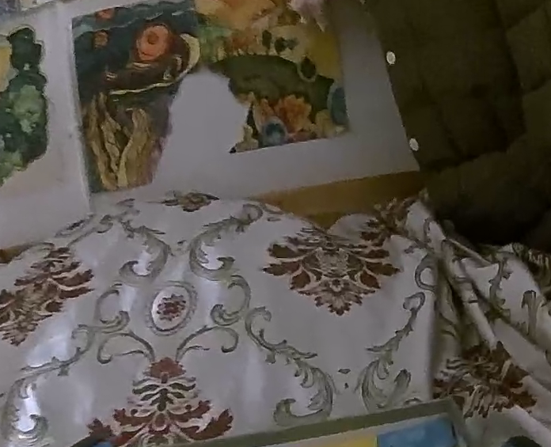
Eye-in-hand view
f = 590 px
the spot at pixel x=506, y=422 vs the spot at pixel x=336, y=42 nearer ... The spot at pixel x=506, y=422.
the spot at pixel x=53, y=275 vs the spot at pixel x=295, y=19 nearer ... The spot at pixel x=53, y=275.
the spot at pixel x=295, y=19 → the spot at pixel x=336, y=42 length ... 9.4 centimeters.
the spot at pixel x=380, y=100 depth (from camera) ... 116.4 centimeters.
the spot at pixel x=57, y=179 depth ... 116.3 centimeters.
